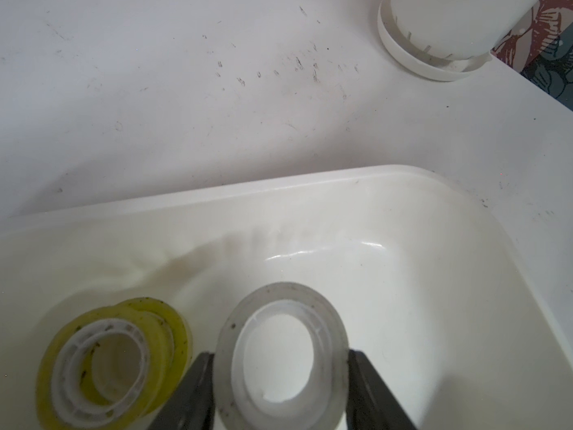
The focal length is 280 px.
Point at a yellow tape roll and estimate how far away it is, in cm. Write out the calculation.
Location: (92, 422)
Edge pixels: (44, 353), (155, 397)
Apparent size = √((155 - 44)² + (397 - 353)²) = 119 px
Real size ≈ 4.6 cm
Depth = focal length × real size / apparent size = 280 × 4.6 / 119 = 10.8 cm
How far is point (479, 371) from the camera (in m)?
0.148
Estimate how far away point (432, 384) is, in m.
0.159
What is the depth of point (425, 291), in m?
0.177
